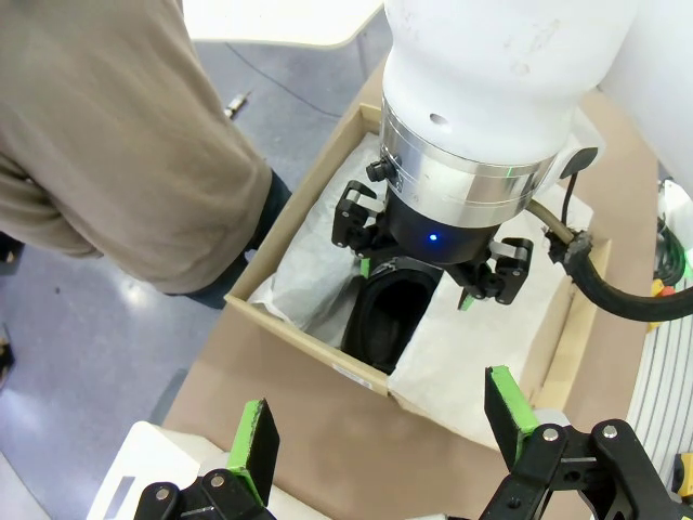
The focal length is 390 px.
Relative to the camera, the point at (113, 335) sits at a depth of 1642mm.
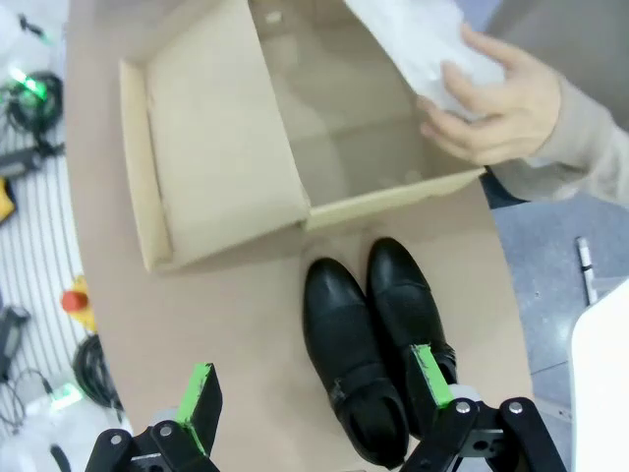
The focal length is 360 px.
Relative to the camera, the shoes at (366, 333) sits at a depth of 398mm.
